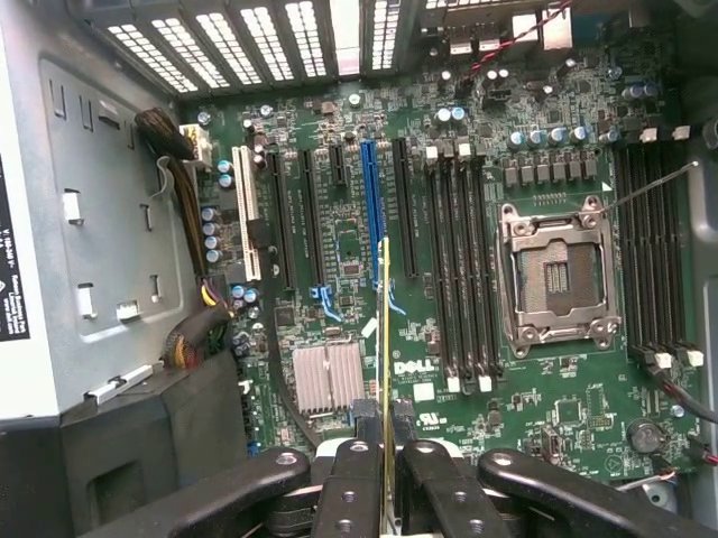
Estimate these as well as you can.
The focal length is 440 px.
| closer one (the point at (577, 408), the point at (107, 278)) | the point at (107, 278) |
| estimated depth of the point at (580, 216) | 285 mm |
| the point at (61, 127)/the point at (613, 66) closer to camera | the point at (61, 127) |
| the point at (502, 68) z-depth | 286 mm |
